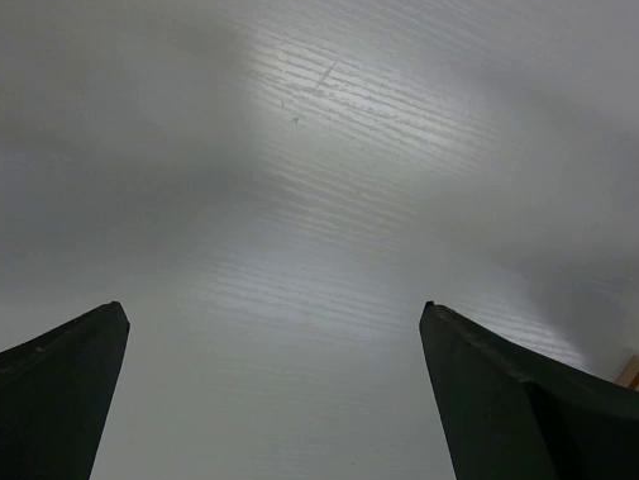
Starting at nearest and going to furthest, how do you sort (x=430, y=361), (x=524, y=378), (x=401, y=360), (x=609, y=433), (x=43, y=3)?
(x=609, y=433) → (x=524, y=378) → (x=430, y=361) → (x=43, y=3) → (x=401, y=360)

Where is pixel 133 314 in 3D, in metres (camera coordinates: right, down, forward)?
(-0.083, 0.033, 0.216)

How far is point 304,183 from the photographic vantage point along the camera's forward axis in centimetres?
21.4

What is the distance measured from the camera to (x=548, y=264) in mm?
275

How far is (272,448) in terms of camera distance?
0.273 metres

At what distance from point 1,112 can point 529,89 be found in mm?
216

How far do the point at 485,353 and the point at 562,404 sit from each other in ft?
0.092

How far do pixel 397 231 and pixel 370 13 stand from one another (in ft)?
0.315

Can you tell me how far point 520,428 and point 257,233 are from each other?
150mm

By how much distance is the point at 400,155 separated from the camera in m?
0.223

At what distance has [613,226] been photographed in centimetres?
27.7

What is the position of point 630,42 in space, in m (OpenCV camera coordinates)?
(0.141, -0.090, 0.233)

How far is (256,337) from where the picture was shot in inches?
9.43

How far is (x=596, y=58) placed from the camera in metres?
0.232

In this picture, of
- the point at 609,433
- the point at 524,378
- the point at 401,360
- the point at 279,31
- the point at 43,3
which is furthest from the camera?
the point at 401,360

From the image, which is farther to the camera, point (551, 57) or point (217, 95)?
point (551, 57)

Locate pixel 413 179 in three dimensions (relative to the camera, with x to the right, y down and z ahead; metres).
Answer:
(0.042, -0.028, 0.230)

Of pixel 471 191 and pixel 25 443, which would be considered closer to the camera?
pixel 25 443

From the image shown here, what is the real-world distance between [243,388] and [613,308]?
226 mm

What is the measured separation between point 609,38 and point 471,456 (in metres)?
0.206

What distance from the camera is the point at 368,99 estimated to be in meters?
0.208

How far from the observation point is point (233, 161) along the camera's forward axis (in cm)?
20.2

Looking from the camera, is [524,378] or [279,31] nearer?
[524,378]
